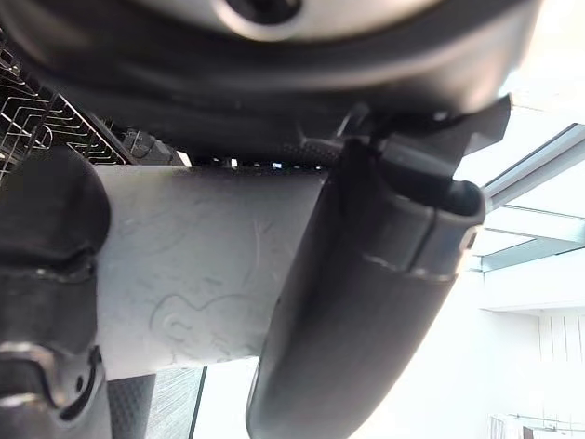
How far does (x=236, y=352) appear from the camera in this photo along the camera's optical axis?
0.253ft

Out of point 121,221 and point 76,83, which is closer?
point 76,83

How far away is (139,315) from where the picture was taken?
0.237 feet

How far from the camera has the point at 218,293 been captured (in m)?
0.076

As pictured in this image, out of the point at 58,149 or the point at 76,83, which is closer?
the point at 76,83

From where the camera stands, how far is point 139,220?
7.9 centimetres

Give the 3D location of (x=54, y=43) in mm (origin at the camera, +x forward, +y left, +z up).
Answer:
(45, 36, 27)

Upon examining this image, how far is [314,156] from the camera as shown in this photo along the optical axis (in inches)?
2.97

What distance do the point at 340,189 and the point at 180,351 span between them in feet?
0.194

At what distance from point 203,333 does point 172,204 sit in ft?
0.120

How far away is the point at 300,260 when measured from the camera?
0.070m

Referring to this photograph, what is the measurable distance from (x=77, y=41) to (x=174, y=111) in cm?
1.7

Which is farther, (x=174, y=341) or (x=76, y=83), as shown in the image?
(x=174, y=341)

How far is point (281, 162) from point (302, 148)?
17mm

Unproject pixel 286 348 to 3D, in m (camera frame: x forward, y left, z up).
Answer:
(0.068, 0.001, -0.032)

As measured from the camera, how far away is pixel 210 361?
78mm

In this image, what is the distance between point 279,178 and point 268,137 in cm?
2.2

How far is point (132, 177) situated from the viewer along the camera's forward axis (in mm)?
85

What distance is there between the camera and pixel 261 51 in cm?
4.8

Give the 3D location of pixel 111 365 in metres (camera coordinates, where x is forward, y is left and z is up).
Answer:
(0.072, 0.045, -0.037)
